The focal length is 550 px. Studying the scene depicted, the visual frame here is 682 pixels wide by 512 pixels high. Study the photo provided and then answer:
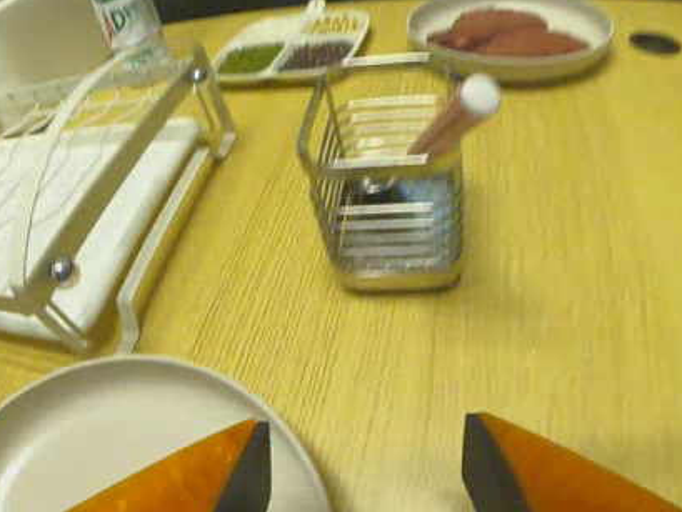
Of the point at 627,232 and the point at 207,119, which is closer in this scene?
the point at 627,232

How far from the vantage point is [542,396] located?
226mm

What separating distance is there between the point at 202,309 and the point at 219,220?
0.265ft

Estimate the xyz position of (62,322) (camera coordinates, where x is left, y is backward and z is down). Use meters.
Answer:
(0.151, -0.268, 0.044)

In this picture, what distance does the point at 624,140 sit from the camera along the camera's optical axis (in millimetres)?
336

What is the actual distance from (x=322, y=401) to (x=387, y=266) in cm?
8.3

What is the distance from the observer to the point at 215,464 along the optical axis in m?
0.12

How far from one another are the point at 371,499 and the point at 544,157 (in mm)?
261

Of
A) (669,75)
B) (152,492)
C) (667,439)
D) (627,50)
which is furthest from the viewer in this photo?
(627,50)

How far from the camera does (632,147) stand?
0.33m

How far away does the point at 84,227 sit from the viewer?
0.26 meters

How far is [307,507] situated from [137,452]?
90 mm

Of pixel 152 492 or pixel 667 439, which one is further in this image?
pixel 667 439

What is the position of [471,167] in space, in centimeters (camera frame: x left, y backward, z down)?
(-8.5, -34.5, -6.5)

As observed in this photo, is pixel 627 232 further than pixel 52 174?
No

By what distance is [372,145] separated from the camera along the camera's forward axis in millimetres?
323

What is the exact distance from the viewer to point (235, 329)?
0.29m

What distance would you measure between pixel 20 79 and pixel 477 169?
459 mm

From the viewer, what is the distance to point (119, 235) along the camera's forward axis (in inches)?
13.62

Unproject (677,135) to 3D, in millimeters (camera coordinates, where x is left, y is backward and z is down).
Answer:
(-240, -328, -94)

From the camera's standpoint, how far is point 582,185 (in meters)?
0.31

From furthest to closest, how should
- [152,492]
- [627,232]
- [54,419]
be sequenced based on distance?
[627,232]
[54,419]
[152,492]

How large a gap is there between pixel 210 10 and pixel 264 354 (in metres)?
0.65
